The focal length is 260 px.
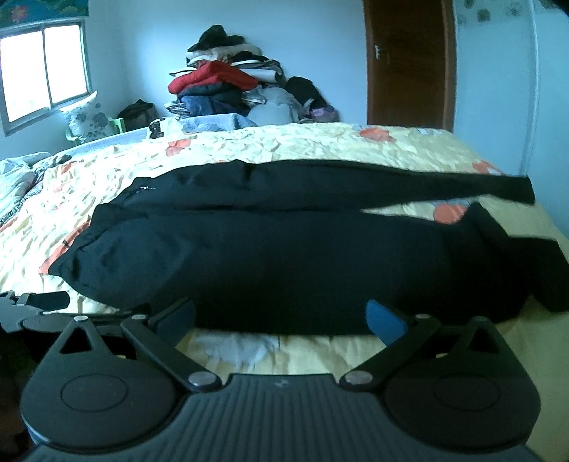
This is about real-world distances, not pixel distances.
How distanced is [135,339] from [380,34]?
2748mm

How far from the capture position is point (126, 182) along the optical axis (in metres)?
0.537

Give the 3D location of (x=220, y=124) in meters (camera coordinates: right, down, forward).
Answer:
(-0.276, -0.510, 1.085)

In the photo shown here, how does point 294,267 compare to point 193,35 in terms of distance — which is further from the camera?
point 193,35

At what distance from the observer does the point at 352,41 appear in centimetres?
191.8

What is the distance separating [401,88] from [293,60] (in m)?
1.063

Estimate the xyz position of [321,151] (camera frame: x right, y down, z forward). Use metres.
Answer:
(0.085, -0.189, 0.556)

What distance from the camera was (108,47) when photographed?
6.320 feet

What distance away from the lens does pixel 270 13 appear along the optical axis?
1839 millimetres

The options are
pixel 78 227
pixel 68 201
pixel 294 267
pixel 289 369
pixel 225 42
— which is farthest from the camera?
pixel 225 42

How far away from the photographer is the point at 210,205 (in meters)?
0.379

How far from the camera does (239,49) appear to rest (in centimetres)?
186.1

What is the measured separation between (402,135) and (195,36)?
2.571m

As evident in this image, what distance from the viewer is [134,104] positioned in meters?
2.421

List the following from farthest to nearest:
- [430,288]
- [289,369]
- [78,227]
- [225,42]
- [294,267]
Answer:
[225,42] → [78,227] → [294,267] → [430,288] → [289,369]

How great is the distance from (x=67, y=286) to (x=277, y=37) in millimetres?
2628

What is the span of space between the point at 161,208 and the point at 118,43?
3.276 metres

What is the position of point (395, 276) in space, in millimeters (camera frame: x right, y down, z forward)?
(110, 37, 237)

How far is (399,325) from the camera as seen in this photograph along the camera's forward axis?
90 mm

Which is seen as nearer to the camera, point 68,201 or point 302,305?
point 302,305

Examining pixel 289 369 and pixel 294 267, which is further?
pixel 294 267

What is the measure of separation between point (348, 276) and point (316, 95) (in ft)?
7.697

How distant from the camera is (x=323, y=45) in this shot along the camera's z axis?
1.986 meters
